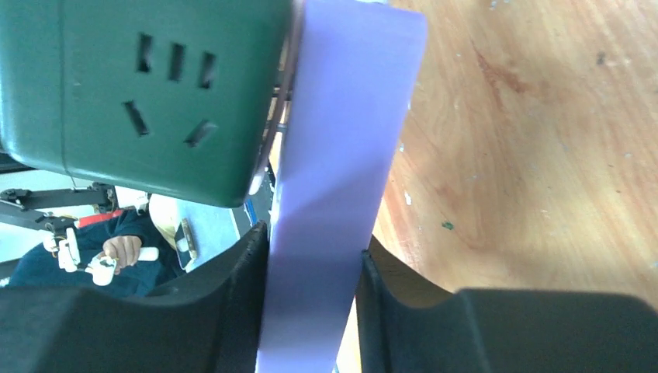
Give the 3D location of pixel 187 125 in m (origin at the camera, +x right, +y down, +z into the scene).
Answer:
(-0.032, -0.014, 0.077)

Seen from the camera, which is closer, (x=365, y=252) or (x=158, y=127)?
(x=158, y=127)

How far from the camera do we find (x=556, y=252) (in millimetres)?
118

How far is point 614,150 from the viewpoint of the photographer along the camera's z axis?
0.100 metres

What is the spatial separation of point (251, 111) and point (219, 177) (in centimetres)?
1.9

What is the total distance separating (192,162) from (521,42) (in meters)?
0.114

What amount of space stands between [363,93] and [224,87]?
0.108ft

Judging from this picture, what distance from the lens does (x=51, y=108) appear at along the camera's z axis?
71 millimetres

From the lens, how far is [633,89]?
9.4cm

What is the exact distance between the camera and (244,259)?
9.7 centimetres

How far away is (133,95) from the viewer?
7.3cm

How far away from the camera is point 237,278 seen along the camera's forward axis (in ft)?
0.286

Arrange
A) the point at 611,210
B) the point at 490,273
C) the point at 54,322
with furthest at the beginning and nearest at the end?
the point at 490,273 → the point at 611,210 → the point at 54,322

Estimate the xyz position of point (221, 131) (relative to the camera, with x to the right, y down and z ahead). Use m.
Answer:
(-0.025, -0.012, 0.078)

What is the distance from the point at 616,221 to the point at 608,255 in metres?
0.012

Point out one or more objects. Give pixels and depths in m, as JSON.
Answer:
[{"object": "green socket", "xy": [148, 93], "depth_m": 0.073}, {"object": "plug", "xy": [342, 155], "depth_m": 0.090}]

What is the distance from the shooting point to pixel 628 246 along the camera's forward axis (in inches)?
3.99

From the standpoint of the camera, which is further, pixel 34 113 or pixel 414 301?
pixel 34 113
